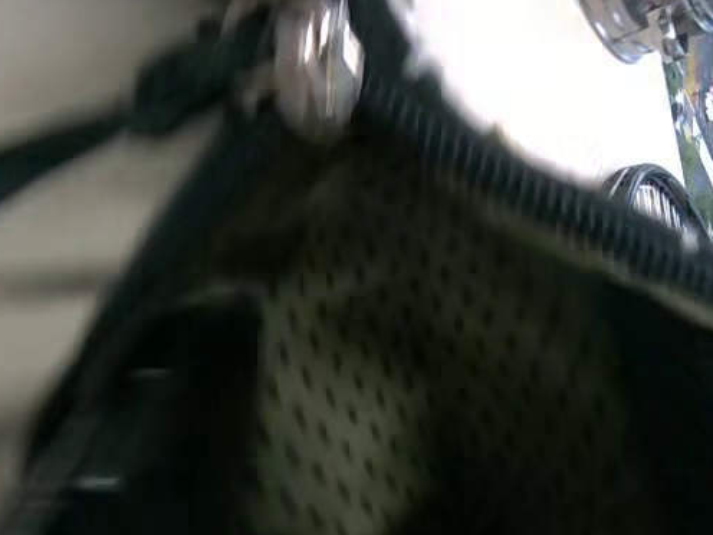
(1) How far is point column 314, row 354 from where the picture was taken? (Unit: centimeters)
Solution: 10 cm
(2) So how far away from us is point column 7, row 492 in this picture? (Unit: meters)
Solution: 0.10 m
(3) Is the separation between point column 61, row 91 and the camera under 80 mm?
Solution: No
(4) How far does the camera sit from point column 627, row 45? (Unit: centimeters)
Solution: 37 cm
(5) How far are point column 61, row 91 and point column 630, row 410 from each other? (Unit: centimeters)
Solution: 11 cm
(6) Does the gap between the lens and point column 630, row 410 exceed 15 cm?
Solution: No
